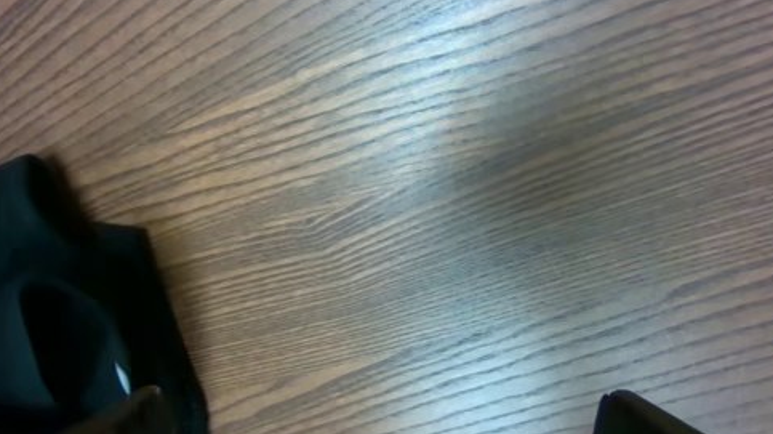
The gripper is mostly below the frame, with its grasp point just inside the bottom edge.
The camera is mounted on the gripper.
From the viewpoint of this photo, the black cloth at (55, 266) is 29.7 centimeters away.
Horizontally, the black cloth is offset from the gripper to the left.
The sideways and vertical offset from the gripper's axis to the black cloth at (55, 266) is 19.0 centimeters left and 7.3 centimeters down.
